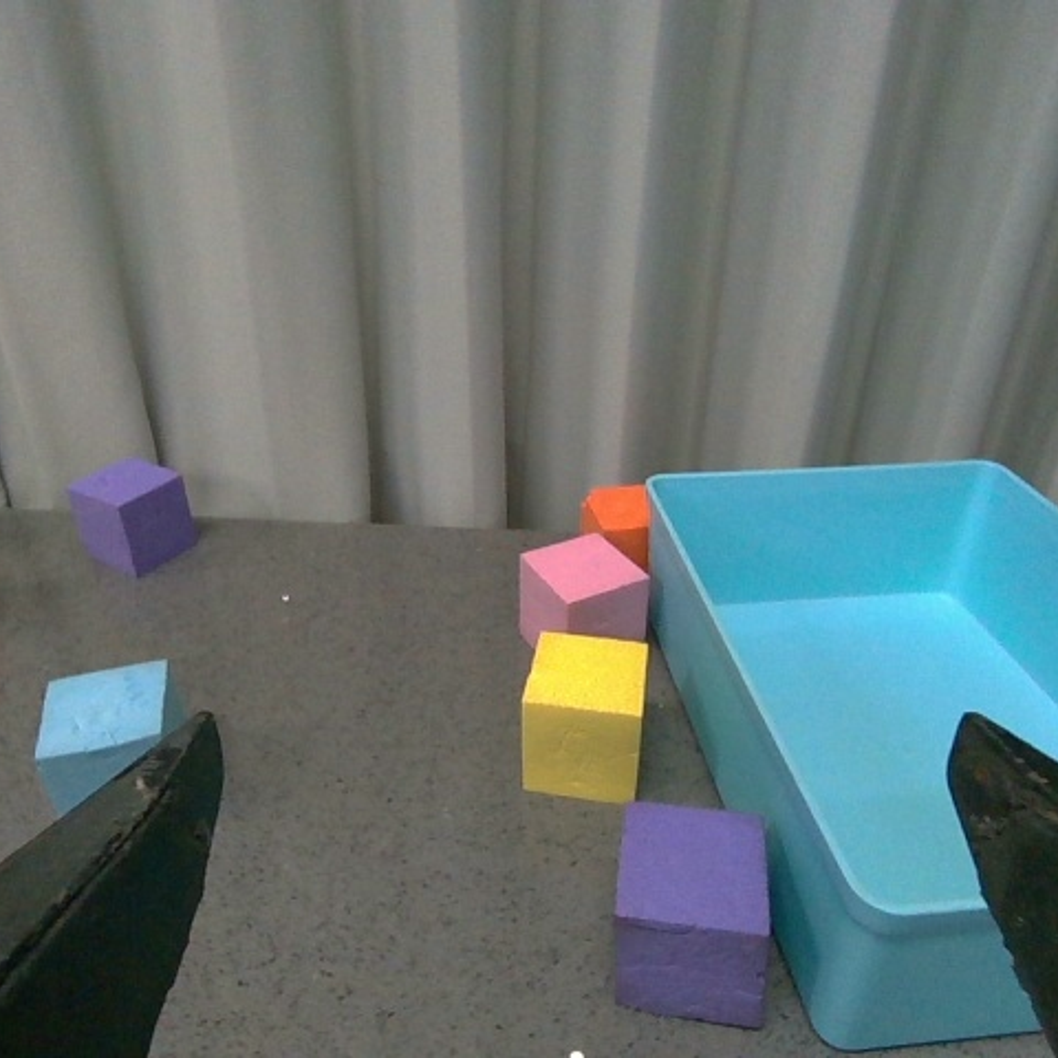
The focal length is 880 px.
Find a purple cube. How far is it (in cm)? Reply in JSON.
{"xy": [693, 880], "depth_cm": 34.1}
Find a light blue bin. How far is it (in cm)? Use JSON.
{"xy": [838, 611], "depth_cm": 59.4}
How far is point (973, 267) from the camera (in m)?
0.599
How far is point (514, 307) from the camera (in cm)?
65.4
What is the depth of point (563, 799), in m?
0.454
